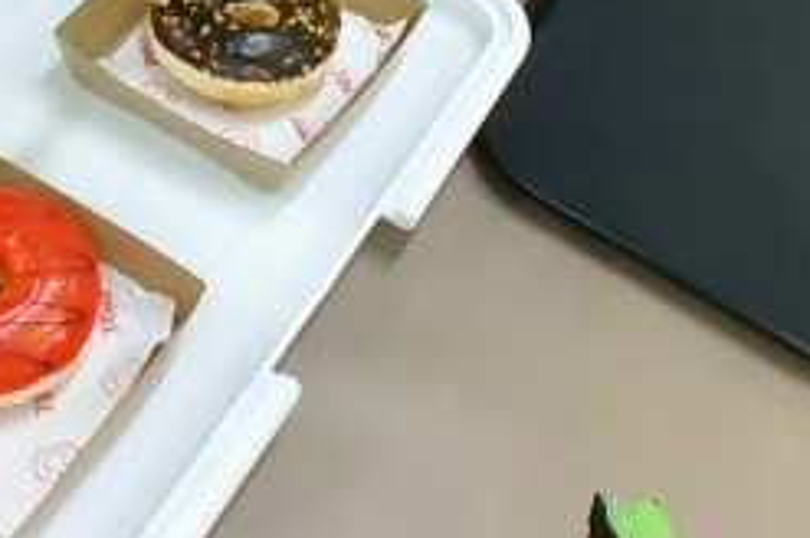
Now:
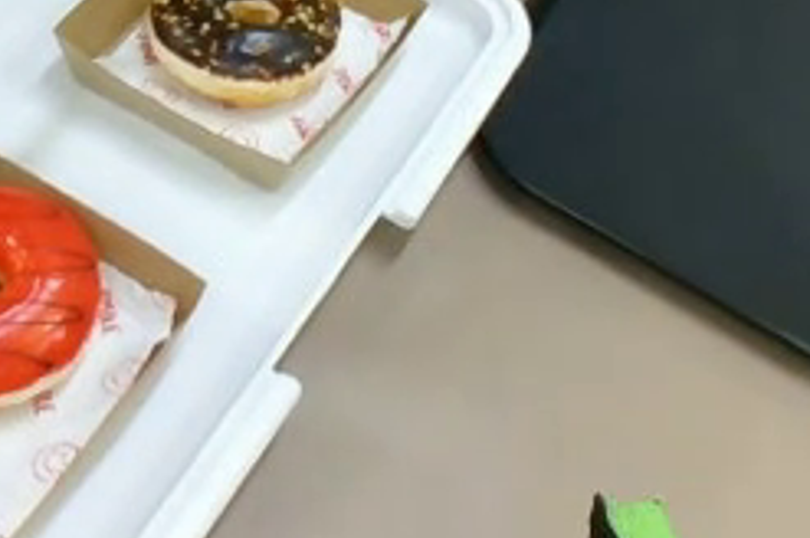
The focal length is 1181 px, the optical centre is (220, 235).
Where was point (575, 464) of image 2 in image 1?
[573, 464]
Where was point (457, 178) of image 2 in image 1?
[456, 179]
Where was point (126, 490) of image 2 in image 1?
[126, 490]
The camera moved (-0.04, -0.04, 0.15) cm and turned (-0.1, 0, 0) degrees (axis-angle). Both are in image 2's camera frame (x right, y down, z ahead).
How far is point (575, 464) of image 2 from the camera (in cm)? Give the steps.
Same point in image 1: (573, 464)
Lens distortion: too large to triangulate
Depth by eye ≈ 48.0 cm
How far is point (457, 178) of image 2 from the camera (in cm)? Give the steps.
Same point in image 1: (456, 179)
Lens distortion: small
With the camera's turn undone = (456, 179) rotated by (0.1, 0, 0) degrees = (456, 177)
Shift in x = 456 - 457 = -1 px, too small to triangulate
Depth by eye ≈ 56.6 cm
